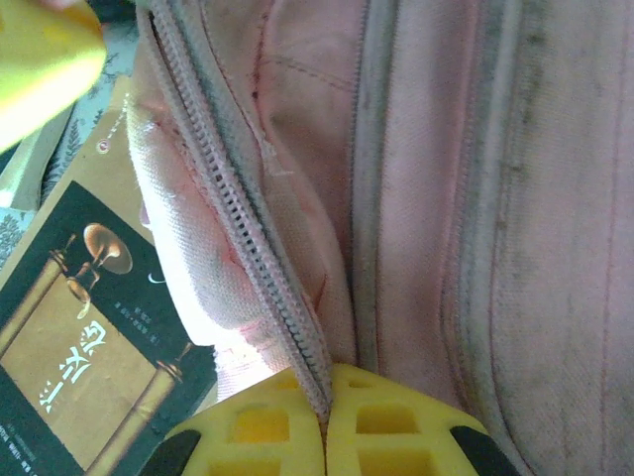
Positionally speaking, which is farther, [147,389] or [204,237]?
[147,389]

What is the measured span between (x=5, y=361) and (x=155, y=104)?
0.645 ft

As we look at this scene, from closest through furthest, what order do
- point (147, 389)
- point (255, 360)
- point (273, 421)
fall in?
point (273, 421) < point (255, 360) < point (147, 389)

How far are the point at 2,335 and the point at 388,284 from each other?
0.721 feet

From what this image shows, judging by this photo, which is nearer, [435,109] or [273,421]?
[273,421]

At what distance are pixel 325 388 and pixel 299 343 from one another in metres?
0.011

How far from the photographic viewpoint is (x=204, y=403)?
0.170m

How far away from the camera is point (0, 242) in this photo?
0.811 ft

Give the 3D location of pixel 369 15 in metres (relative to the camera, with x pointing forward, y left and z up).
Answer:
(0.112, -0.014, 0.065)

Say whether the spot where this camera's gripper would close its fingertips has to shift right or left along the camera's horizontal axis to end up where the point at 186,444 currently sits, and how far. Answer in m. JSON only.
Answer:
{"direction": "left", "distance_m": 0.022}

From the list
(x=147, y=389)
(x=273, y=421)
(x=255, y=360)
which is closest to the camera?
(x=273, y=421)

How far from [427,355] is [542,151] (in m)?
0.065

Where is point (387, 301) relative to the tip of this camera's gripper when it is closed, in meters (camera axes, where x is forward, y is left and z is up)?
(0.012, -0.017, 0.018)

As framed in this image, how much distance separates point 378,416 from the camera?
71mm

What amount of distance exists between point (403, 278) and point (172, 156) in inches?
2.62

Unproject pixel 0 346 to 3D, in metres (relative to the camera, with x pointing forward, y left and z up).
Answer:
(0.206, 0.172, -0.059)

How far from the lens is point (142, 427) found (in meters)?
0.176

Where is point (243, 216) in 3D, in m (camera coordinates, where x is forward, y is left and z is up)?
(0.074, 0.015, 0.004)

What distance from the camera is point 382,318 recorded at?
10.5cm

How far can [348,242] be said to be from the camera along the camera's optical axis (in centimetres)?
11.2

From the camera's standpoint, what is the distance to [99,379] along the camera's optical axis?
0.611 ft

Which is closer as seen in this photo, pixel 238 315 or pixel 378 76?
pixel 238 315

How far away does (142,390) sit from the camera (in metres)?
0.180

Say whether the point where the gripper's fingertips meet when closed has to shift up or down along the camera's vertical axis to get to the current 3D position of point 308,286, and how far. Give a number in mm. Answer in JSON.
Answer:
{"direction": "up", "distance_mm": 24}

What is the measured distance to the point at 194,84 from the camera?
0.074 m

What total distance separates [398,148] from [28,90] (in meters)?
0.087

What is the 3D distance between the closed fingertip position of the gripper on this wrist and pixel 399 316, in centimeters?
2.8
